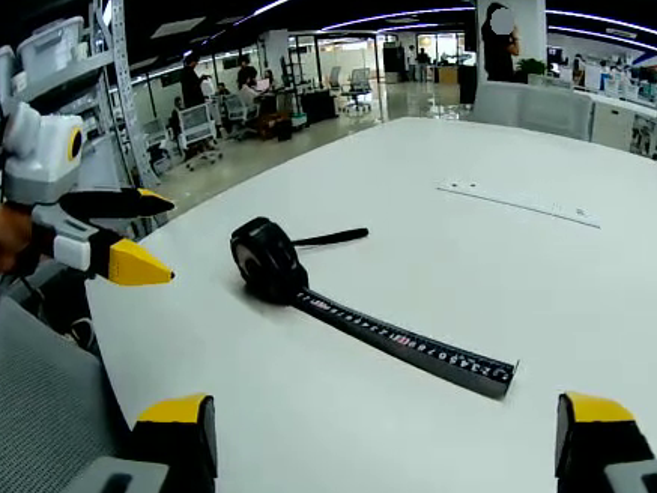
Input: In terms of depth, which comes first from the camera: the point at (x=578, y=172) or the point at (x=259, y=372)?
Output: the point at (x=259, y=372)
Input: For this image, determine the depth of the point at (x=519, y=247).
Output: about 14.0 inches
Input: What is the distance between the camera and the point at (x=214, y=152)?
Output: about 168.6 inches
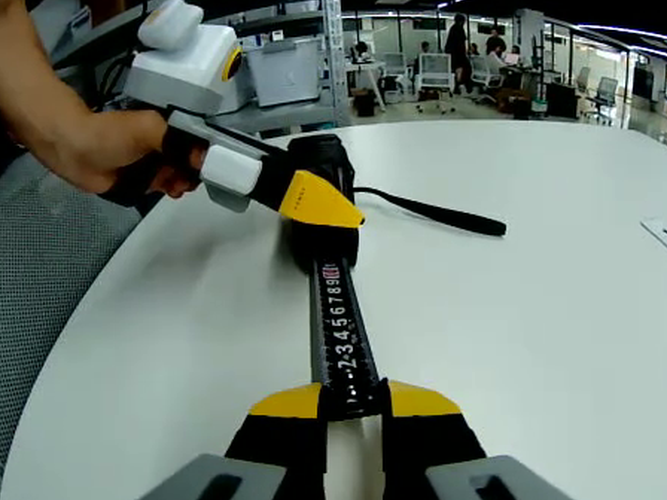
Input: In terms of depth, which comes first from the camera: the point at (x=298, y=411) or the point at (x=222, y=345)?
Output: the point at (x=298, y=411)
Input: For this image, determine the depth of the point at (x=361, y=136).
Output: about 20.0 inches
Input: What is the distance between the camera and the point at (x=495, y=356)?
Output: about 5.7 inches
